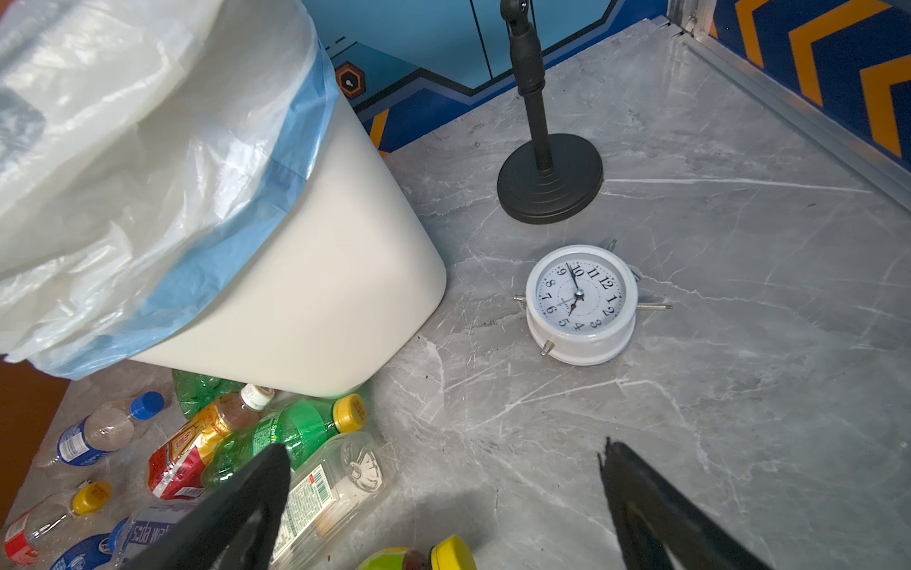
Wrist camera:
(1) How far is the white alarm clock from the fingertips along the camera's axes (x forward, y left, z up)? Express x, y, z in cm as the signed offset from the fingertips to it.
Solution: [16.1, -10.9, 3.3]
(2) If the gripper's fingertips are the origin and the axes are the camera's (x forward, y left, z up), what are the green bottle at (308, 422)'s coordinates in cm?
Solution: [19.9, 12.4, -7.4]
